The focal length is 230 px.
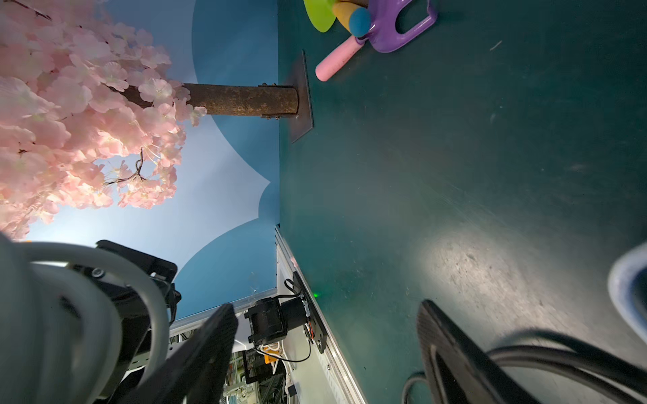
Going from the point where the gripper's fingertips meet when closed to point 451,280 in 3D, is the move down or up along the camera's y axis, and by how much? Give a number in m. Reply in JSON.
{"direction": "down", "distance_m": 0.029}

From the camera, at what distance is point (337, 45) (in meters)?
0.336

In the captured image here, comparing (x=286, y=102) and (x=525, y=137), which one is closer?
(x=525, y=137)

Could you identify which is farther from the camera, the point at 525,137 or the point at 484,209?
the point at 484,209

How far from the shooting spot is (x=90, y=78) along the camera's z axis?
0.292 m

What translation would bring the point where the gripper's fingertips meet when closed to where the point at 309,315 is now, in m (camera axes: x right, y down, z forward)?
(-0.039, 0.246, 0.476)

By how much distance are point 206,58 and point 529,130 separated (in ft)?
2.126

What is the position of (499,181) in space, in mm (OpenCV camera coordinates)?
(129, -5, 167)

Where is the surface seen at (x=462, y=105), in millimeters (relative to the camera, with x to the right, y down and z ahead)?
(113, -64, 184)

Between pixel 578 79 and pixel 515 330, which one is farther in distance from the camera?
pixel 515 330

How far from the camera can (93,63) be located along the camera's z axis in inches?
11.40

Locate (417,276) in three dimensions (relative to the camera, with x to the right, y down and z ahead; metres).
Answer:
(0.102, 0.089, 0.248)

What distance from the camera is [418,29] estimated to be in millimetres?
207

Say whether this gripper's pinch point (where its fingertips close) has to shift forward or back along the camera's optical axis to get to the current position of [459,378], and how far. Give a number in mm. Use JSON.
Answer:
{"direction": "back", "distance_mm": 26}

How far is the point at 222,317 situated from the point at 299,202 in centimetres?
47.6

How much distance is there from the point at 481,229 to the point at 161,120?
43.5 cm

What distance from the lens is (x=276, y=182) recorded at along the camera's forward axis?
757mm

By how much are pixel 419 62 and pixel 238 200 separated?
0.646 m

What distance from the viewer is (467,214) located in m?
0.191

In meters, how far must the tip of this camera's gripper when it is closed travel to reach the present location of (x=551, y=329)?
0.163

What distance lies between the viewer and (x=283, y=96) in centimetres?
46.4

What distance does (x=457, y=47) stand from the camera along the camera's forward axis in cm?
18.3

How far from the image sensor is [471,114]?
0.179 m

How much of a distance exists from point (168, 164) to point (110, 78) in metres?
0.142

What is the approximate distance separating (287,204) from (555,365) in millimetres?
569

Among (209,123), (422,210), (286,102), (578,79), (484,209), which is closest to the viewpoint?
(578,79)

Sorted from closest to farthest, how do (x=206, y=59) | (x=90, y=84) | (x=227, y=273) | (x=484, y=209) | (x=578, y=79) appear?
(x=578, y=79), (x=484, y=209), (x=90, y=84), (x=206, y=59), (x=227, y=273)
